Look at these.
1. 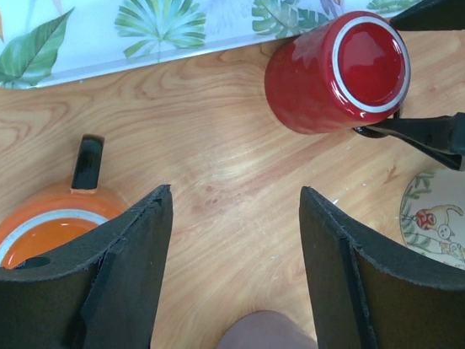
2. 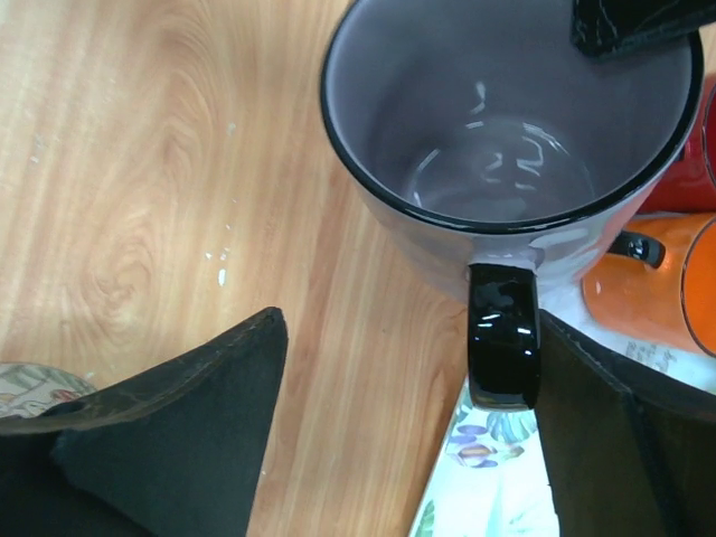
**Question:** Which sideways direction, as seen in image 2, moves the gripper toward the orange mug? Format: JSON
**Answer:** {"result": "right"}

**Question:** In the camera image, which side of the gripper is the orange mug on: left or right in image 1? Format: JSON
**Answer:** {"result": "left"}

